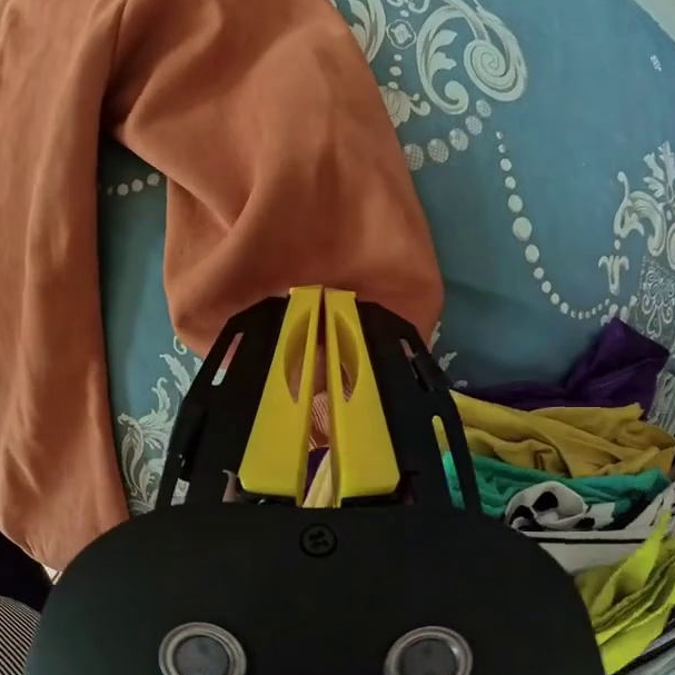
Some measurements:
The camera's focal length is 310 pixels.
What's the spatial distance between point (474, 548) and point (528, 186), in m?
0.268 m

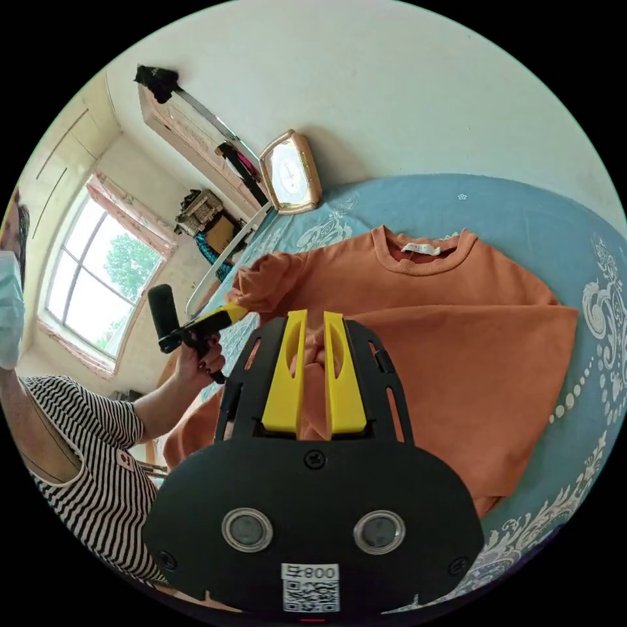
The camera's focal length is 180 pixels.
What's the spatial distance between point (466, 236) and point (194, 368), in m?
0.483 m

